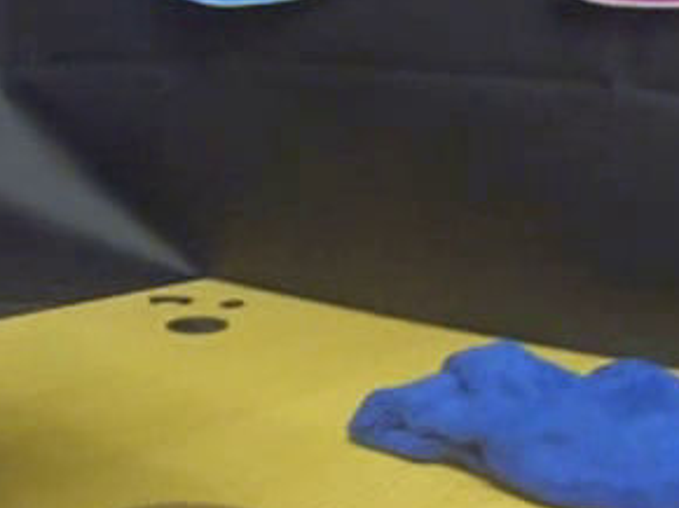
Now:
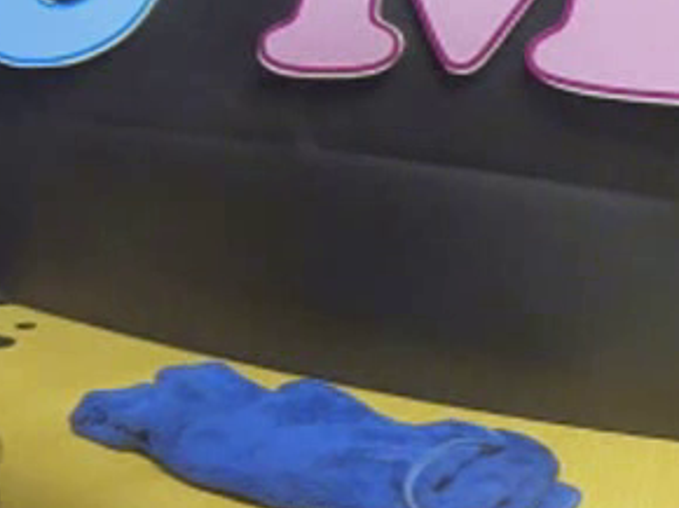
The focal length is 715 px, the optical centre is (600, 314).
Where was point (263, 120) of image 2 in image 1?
[564, 59]
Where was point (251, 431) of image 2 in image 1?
[593, 431]
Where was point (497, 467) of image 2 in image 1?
out of view
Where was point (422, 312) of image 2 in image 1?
out of view
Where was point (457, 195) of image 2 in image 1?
out of view
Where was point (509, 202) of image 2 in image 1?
out of view
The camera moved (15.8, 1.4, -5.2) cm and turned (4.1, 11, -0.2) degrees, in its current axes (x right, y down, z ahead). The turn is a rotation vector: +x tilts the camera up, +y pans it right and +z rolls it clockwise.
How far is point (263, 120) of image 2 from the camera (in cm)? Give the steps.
Match in image 1: (564, 59)
Lens distortion: too large to triangulate
Depth ≈ 49.5 cm
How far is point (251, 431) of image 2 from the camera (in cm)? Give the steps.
Match in image 1: (593, 431)
Lens distortion: too large to triangulate
Depth ≈ 42.0 cm
